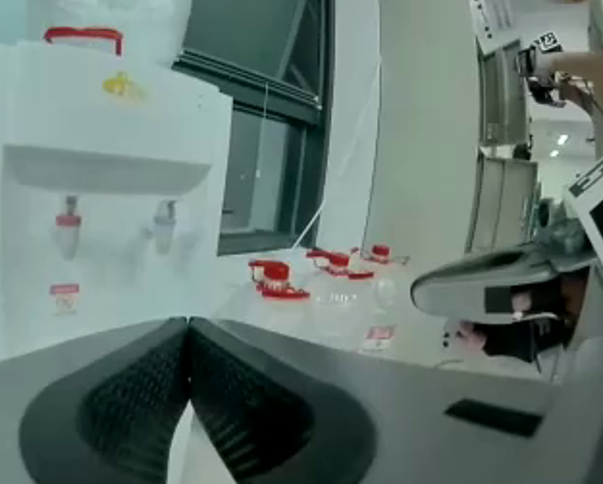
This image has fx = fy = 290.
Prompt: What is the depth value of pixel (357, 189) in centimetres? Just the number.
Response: 136.3

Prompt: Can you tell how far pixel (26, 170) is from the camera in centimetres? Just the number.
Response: 18.5

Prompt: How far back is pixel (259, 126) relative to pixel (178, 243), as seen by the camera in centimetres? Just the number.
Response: 96.8

